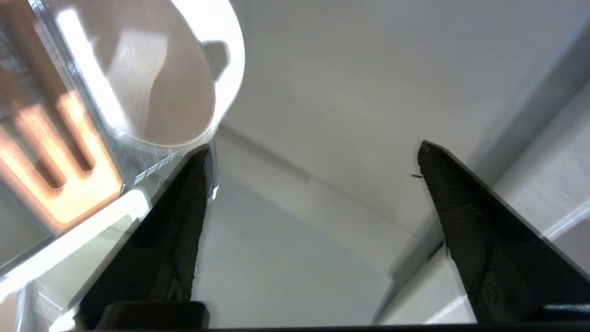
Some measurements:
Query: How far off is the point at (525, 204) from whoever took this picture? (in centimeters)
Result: 22.5 cm
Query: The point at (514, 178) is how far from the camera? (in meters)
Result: 0.223 m
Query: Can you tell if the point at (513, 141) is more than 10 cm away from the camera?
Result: yes
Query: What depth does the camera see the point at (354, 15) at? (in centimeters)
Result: 23.1 cm
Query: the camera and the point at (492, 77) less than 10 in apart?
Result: yes
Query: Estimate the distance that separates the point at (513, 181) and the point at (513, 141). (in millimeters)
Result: 31 mm
